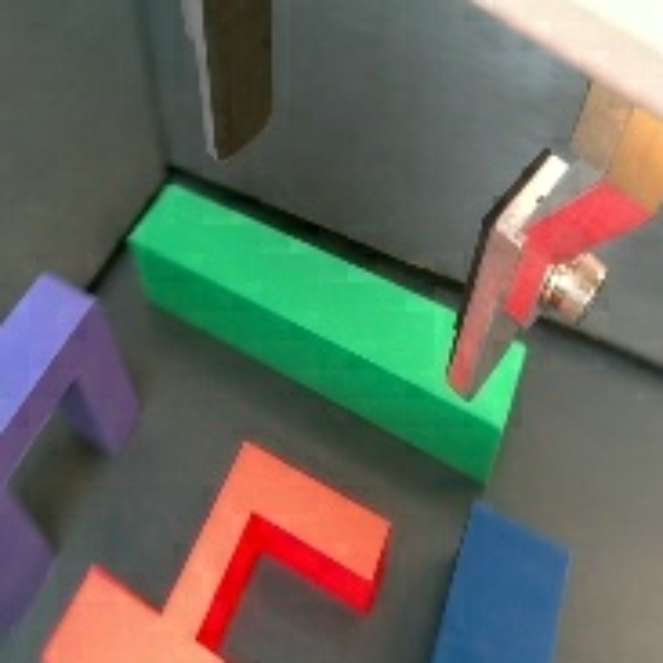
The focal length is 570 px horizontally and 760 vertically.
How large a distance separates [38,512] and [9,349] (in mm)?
71

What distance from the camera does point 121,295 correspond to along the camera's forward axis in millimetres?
325

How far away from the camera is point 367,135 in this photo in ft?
1.069

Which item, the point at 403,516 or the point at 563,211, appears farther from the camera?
the point at 403,516

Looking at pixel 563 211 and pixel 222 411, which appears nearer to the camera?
pixel 563 211

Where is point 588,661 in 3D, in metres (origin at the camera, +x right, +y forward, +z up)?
(0.103, 0.228, -0.099)

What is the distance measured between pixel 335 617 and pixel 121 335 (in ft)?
0.543

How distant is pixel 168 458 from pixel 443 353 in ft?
0.448

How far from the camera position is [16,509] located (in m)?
0.218

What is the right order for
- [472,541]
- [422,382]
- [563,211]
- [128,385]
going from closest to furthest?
[563,211], [472,541], [422,382], [128,385]

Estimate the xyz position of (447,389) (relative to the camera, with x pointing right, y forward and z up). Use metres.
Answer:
(0.050, 0.248, -0.019)

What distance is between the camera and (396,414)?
0.881 ft

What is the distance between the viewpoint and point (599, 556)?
0.249 m

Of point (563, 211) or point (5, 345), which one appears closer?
point (563, 211)

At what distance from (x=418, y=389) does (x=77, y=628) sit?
154 millimetres

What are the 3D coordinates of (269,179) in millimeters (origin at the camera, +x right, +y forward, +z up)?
(-38, 346, 69)

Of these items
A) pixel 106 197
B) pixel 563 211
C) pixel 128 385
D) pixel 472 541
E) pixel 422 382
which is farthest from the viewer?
pixel 106 197

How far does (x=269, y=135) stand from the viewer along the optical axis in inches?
13.57

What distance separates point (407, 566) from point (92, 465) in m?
0.154

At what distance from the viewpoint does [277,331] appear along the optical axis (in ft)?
0.911

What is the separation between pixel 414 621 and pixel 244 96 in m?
0.171

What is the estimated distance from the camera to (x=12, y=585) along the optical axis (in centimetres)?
22.6

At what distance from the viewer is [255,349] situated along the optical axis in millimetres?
297
